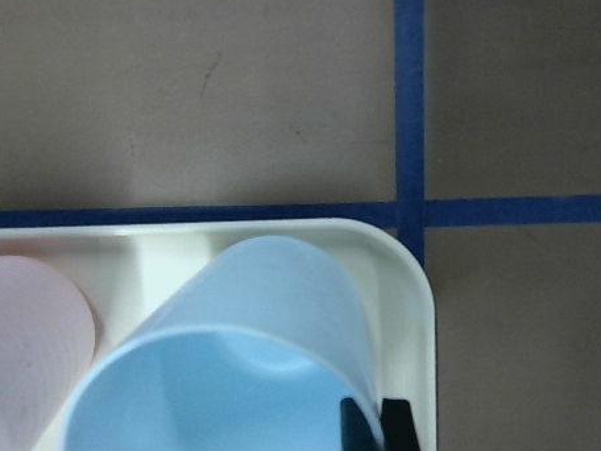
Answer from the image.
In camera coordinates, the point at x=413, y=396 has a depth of 22.9cm.
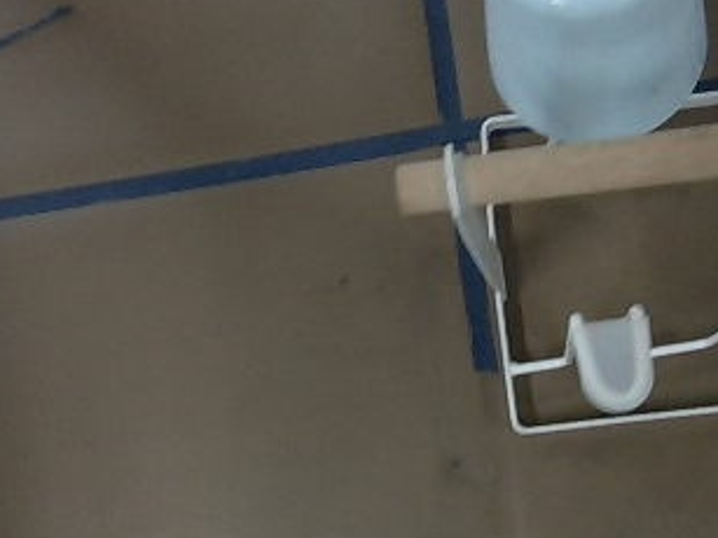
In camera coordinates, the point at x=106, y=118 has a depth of 51.7cm.
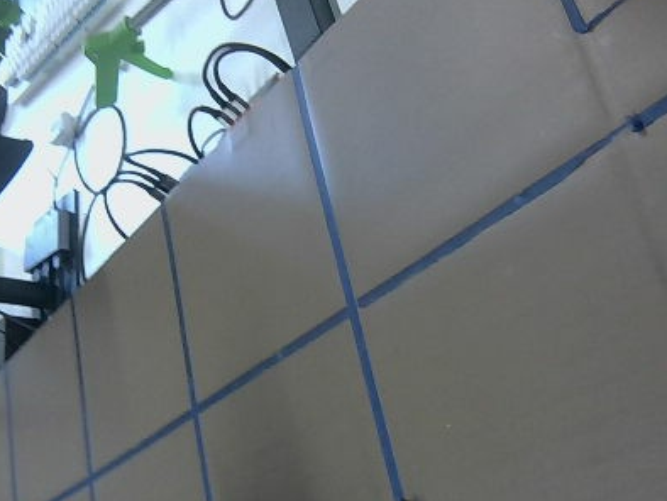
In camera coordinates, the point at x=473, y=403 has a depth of 51.4cm.
